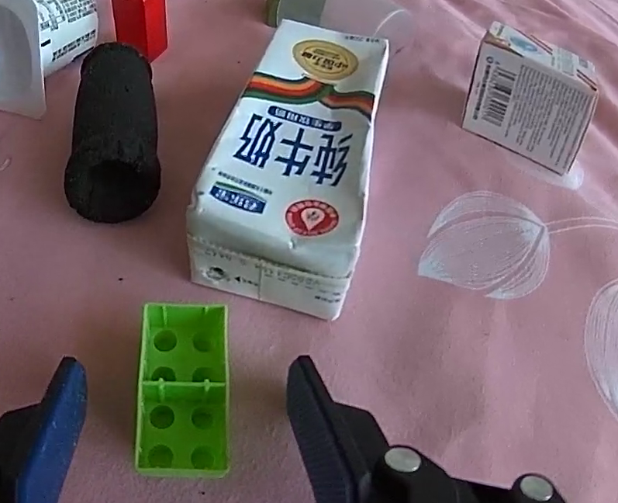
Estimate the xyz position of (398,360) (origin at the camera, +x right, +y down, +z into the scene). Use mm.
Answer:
(28, 32, 140)

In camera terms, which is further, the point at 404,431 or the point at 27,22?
the point at 27,22

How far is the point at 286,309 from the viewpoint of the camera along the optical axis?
0.148 m

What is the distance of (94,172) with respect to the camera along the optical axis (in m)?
0.141

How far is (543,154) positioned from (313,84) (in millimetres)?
109

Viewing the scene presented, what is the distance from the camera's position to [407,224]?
0.172m

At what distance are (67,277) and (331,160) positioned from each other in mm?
93

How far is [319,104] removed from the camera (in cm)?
16.3

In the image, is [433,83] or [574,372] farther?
[433,83]

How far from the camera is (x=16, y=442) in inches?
2.82

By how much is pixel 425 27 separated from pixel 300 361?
23.0 cm

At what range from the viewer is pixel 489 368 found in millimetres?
139

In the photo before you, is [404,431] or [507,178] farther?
[507,178]

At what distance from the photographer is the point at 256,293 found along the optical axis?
14.5 centimetres

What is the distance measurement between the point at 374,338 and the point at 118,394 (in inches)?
3.06

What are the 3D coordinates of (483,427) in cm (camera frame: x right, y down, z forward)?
(5.4, 5.0, 12.8)

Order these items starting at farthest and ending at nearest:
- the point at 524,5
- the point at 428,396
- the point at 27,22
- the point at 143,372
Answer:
the point at 524,5 → the point at 27,22 → the point at 428,396 → the point at 143,372

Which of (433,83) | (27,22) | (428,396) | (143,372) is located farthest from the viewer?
(433,83)

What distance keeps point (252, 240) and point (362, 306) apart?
0.047 metres

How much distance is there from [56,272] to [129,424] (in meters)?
0.059

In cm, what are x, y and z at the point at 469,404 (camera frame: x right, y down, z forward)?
(5.0, 4.4, 13.1)

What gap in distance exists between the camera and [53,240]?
14.7cm

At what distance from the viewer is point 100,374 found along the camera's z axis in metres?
0.124
